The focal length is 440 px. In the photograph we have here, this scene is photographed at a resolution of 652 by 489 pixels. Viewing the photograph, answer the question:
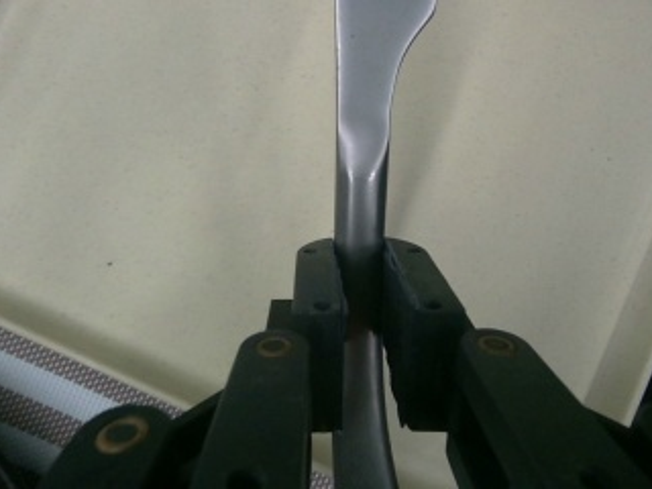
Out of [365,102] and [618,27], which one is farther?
[618,27]

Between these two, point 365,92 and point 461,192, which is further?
point 461,192

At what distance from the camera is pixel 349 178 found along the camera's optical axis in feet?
0.283

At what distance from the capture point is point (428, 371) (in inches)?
2.83

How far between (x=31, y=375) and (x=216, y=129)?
111 mm

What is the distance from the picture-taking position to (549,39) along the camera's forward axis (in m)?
0.167

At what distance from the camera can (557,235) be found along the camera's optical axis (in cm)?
16.5

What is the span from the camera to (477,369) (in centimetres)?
6.0

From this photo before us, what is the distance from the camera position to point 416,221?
164 millimetres

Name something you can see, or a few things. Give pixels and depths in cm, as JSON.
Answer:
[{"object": "tray", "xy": [115, 184], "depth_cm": 16.0}, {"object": "knife", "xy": [369, 123], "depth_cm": 8.4}]

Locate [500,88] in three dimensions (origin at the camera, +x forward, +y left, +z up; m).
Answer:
(0.166, -0.065, 0.059)

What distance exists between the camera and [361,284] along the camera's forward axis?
3.56 inches

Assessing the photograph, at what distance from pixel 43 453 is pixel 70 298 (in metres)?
0.057

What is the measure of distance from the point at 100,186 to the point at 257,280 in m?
0.066

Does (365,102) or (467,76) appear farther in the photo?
(467,76)

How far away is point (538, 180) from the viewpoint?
165 millimetres

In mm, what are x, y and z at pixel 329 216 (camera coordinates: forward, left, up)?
(163, -1, 10)

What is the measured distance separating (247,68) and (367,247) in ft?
0.346
